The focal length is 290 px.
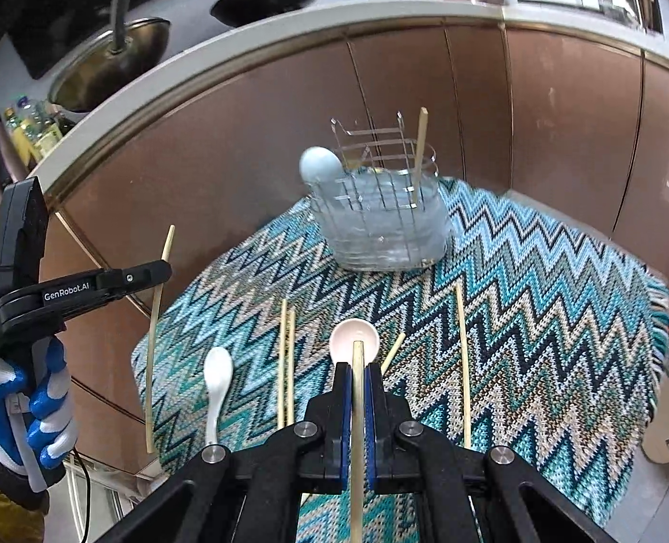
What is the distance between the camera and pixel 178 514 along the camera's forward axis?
45 millimetres

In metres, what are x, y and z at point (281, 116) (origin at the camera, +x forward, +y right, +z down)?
(0.448, -0.094, -0.265)

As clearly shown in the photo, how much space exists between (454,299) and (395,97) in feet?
1.554

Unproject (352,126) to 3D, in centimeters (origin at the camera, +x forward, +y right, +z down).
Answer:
(53.0, 3.2, -28.6)

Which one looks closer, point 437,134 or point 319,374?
point 319,374

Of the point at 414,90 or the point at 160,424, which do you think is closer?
the point at 160,424

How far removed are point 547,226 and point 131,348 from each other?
0.746m

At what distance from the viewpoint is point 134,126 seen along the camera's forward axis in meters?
0.322

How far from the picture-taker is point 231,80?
0.370 metres

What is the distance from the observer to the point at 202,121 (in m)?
0.382

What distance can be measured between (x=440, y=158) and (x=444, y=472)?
2.549ft

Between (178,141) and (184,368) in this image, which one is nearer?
(184,368)

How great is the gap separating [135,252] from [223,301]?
0.191 meters

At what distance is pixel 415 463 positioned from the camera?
0.216 ft

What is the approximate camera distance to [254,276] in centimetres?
42.2

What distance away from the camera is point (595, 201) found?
65.8cm

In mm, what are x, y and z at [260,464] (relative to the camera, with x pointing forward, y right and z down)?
(62, -20, 49)

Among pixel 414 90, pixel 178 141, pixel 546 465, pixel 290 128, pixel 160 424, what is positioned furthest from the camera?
pixel 414 90

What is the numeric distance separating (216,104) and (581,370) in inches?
22.52

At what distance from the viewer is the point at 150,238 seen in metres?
0.421

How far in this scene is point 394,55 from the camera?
0.483 metres

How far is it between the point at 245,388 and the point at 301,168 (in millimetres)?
239

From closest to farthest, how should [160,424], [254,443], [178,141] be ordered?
[254,443] → [160,424] → [178,141]
